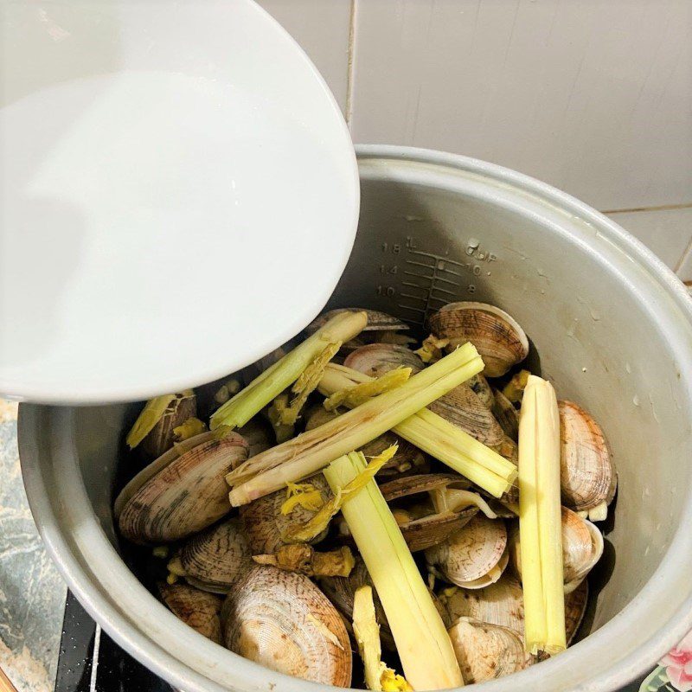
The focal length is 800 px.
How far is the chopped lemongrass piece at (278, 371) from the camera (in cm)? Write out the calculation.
Endpoints: (214, 429), (363, 311)
Real span ≈ 7.3 cm
Apparent span = √((363 − 214)² + (429 − 311)²) = 190 px
Distance = focal length × real span ÷ apparent span = 800 × 7.3 ÷ 190 = 30.7 cm
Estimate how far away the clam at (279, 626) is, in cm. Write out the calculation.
Endpoints: (223, 639), (350, 639)
Real span ≈ 4.0 cm
Apparent span = 350 − 223 = 127 px
Distance = focal length × real span ÷ apparent span = 800 × 4.0 ÷ 127 = 25.2 cm
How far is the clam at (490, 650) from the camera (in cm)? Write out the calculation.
Endpoints: (463, 616), (485, 682)
Real span ≈ 2.3 cm
Apparent span = √((485 − 463)² + (682 − 616)²) = 70 px
Distance = focal length × real span ÷ apparent span = 800 × 2.3 ÷ 70 = 26.3 cm
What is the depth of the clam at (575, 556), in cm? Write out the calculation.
Endpoints: (512, 550), (603, 550)
Real span ≈ 3.2 cm
Apparent span = 603 − 512 = 91 px
Distance = focal length × real span ÷ apparent span = 800 × 3.2 ÷ 91 = 28.1 cm
